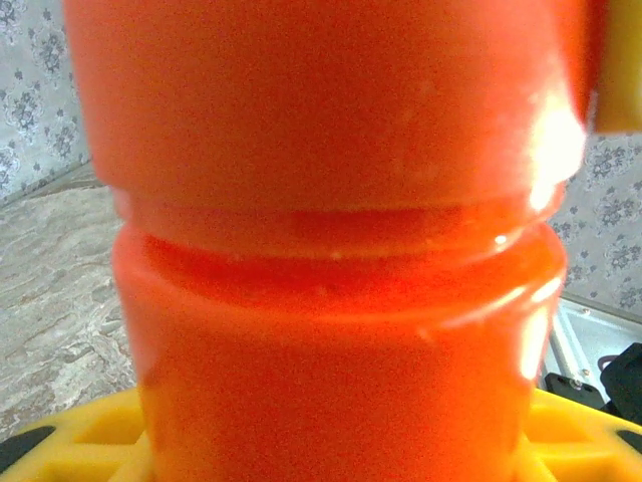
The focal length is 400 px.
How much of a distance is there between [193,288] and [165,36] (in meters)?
0.03

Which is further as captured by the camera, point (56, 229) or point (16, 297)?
point (56, 229)

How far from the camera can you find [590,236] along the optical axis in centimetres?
61.9

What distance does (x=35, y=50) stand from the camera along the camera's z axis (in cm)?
50.7

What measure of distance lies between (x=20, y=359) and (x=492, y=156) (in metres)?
0.45

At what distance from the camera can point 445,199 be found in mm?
46

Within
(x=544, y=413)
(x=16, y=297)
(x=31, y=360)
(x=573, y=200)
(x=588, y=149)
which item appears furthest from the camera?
(x=573, y=200)

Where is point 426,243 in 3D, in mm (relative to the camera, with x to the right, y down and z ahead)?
(12, 0, 48)

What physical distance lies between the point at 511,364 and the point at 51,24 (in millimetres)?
681

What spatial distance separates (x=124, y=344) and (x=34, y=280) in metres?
0.14

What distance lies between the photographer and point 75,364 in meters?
0.36

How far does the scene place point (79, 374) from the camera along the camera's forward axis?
1.174 ft

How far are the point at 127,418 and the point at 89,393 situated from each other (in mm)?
344

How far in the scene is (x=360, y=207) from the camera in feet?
0.15

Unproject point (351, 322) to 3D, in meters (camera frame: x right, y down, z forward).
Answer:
(0.003, 0.009, 0.045)

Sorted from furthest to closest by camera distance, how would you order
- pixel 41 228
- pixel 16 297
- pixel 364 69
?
pixel 41 228
pixel 16 297
pixel 364 69

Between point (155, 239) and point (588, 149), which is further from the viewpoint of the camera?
point (588, 149)

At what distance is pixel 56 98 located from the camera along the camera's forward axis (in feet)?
1.84

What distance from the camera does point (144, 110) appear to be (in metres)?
0.04

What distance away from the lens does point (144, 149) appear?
0.05 metres

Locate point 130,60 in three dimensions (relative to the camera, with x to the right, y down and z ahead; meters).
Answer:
(-0.021, -0.020, 0.042)

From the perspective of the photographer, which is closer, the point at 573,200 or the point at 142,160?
the point at 142,160

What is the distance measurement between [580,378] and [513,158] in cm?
60.0
